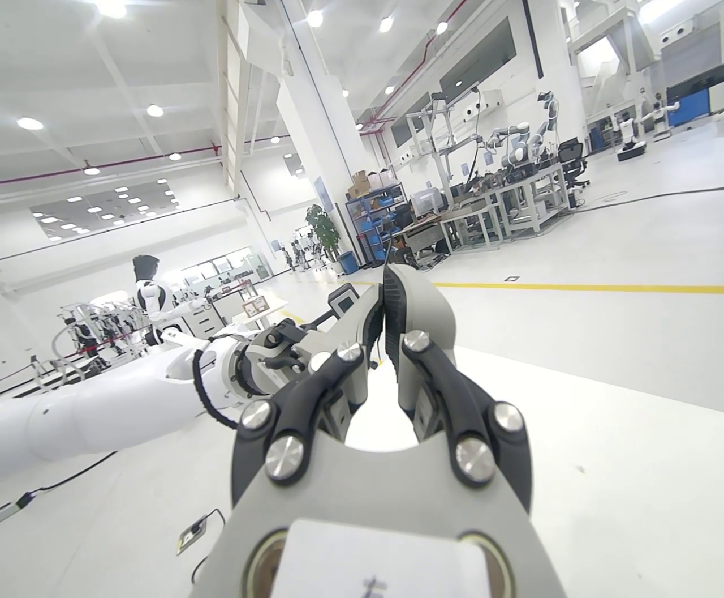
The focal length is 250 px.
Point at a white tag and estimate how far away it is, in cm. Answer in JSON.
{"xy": [325, 559], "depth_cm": 4.6}
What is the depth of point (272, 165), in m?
6.499
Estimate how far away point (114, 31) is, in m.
3.349
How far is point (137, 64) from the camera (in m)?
3.882
